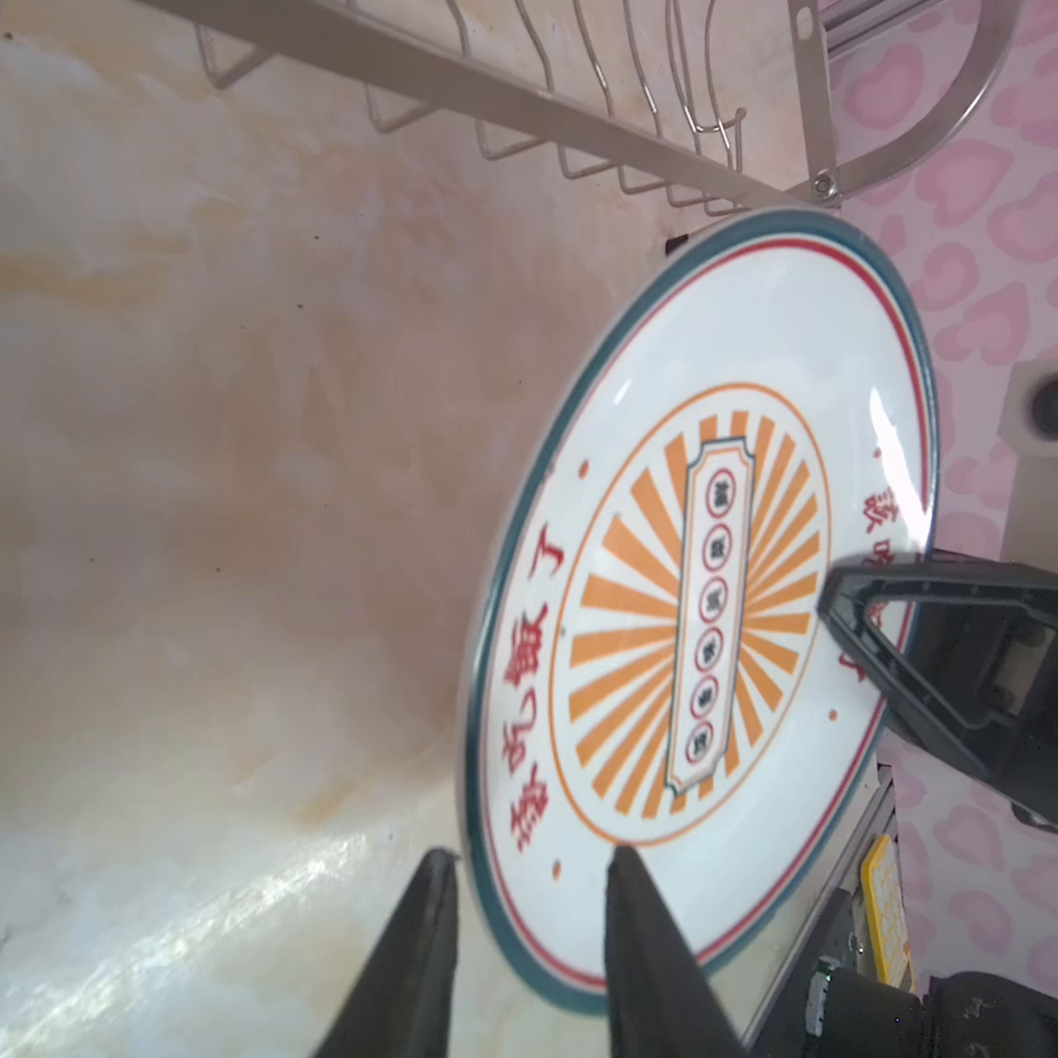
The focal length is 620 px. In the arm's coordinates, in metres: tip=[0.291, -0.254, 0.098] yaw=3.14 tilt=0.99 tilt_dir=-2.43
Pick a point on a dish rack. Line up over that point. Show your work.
Dish rack: pixel (297, 23)
Spot straight below the gripper: (244, 781)
Gap right in the image: about -0.037 m (measured in the arm's xy plane; from this camera angle, the point appears right of the landing spot)
Gap up in the image: about 0.114 m
Image right, in the arm's axes = (cos(yaw), sin(yaw)) = (cos(3.14), sin(3.14)) = (-1.000, 0.002)
Image up, in the arm's axes = (-sin(yaw), cos(yaw)) = (-0.002, -1.000)
Move = gap right * image right + gap up * image up = -0.037 * (-1.000, 0.002) + 0.114 * (-0.002, -1.000) = (0.037, -0.114) m
New position = tip + move = (0.291, -0.254) + (0.037, -0.114) = (0.328, -0.368) m
Length of the move = sqrt(0.037^2 + (-0.114)^2) = 0.120 m
Already lined up (within 0.02 m)? 0.120 >= 0.02, so no
